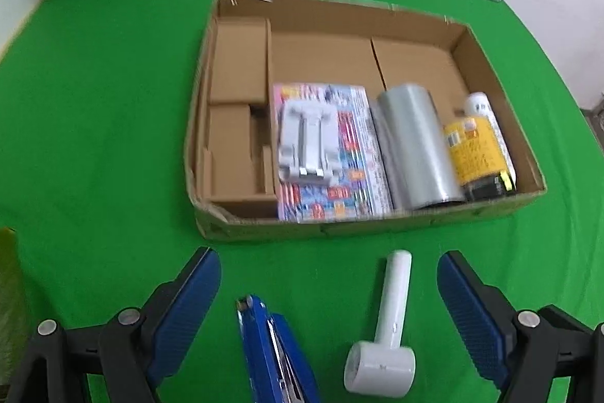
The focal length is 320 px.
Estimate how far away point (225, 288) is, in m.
0.303
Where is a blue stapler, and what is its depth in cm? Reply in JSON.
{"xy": [274, 364], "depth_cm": 24.4}
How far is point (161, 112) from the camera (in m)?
0.391
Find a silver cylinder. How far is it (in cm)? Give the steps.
Position in the image: (416, 147)
Endpoints: (382, 154), (445, 140)
Span in the image = sqrt((445 - 382)^2 + (154 - 140)^2) = 65 px
Physical span ≈ 7.4 cm
Depth = focal length * physical span / span in the image = 320 * 7.4 / 65 = 36.4 cm
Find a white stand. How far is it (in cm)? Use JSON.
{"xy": [305, 137], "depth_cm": 34.0}
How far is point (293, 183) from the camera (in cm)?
32.8
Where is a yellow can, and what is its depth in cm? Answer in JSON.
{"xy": [475, 152], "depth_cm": 34.3}
